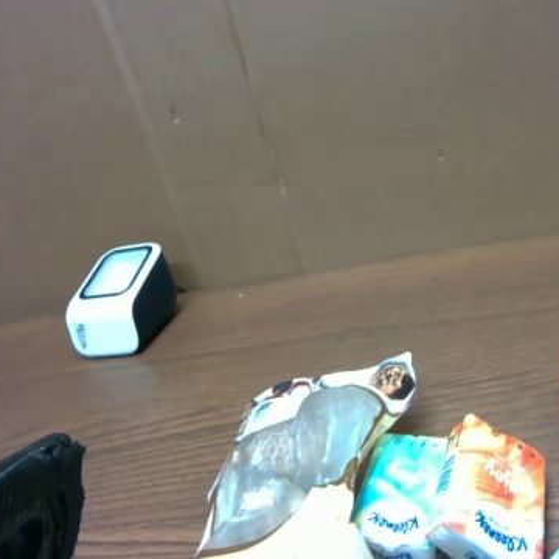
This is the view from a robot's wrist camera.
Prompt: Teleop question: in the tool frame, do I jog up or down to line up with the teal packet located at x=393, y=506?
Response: down

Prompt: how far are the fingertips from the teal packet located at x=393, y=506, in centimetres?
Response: 20.5 cm

